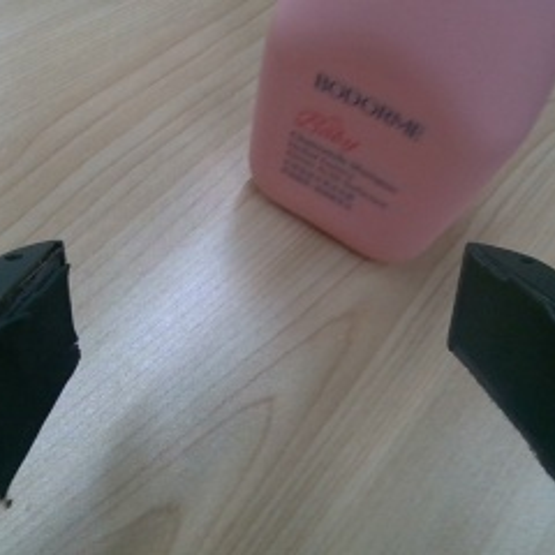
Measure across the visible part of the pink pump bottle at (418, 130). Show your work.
True size ≈ 7.2 cm
Opposite edges: (253, 130), (528, 130)
Size in pixels = 528 - 253 = 275 px
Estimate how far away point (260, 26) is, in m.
0.22
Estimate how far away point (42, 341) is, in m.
0.09
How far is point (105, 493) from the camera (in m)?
0.13
